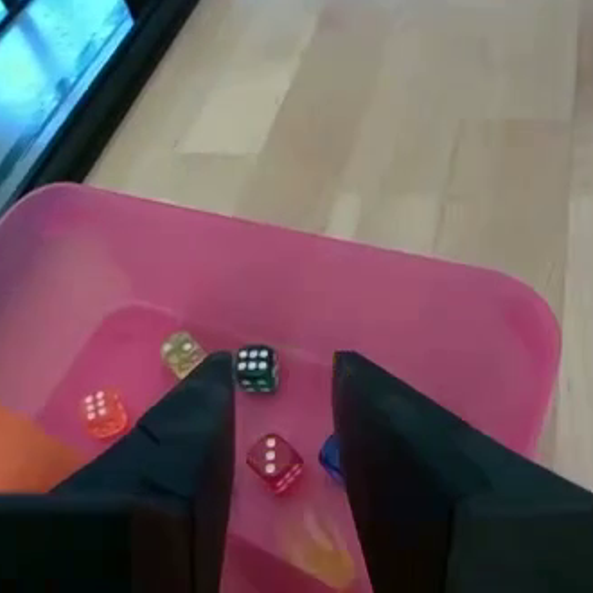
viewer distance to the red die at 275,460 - 20.1 cm
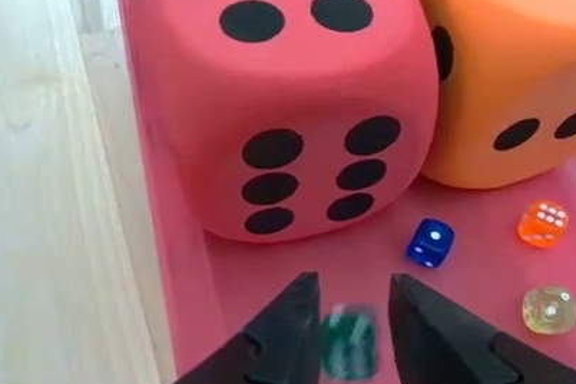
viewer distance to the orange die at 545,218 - 17.9 cm
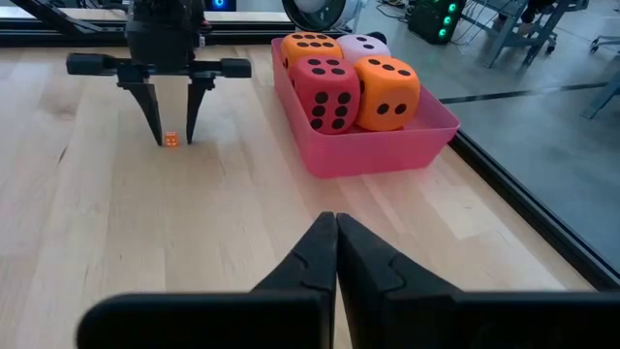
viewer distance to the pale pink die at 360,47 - 45.4 cm
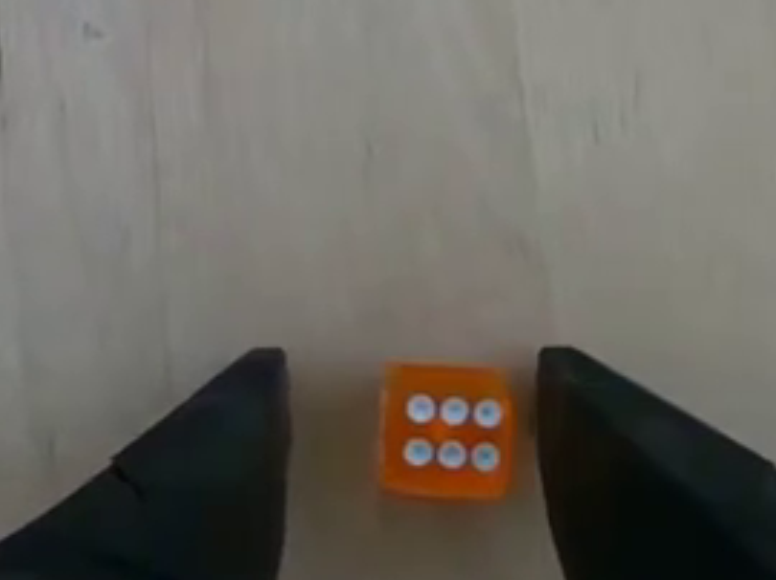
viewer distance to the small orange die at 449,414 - 10.7 cm
